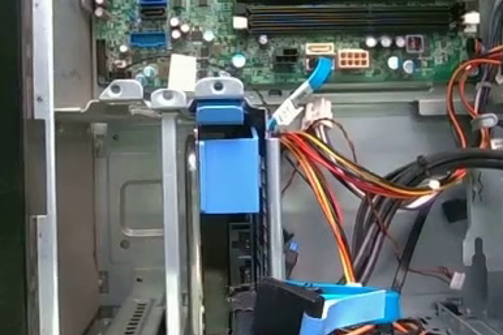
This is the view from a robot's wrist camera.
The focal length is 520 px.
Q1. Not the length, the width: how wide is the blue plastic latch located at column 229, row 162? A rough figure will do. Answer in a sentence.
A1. Side to side, the width of the blue plastic latch located at column 229, row 162 is about 2 centimetres.

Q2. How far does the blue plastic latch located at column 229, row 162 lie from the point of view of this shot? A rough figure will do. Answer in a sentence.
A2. In camera coordinates, the blue plastic latch located at column 229, row 162 has a depth of 18 centimetres.

